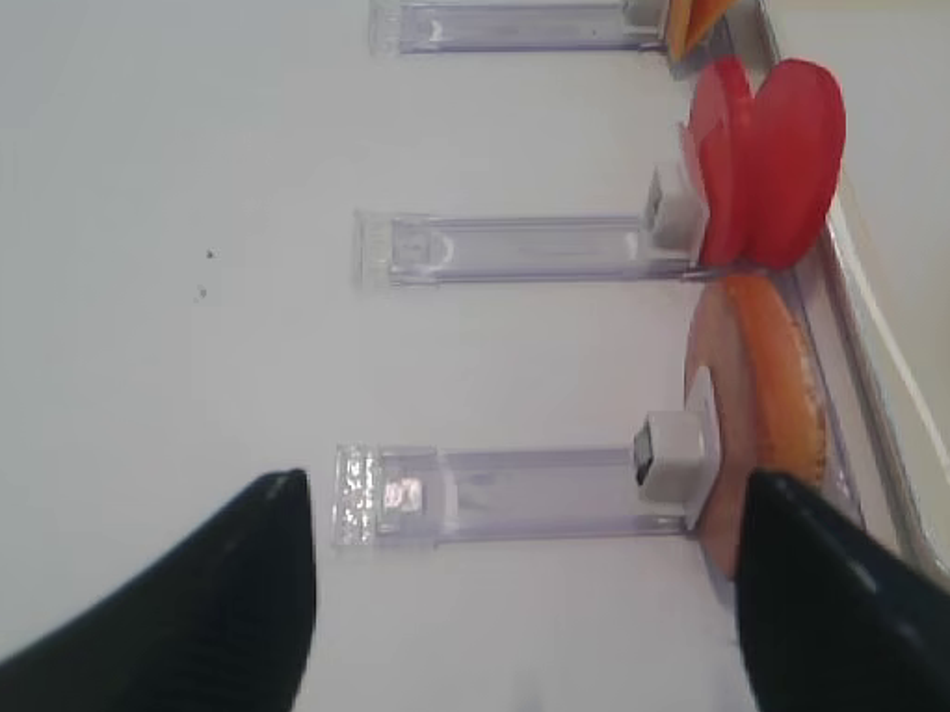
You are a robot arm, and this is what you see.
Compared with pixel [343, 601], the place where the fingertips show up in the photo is higher.
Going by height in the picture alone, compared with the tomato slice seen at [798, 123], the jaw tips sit lower.
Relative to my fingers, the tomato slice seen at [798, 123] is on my right.
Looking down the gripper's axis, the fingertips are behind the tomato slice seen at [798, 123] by 23 cm.
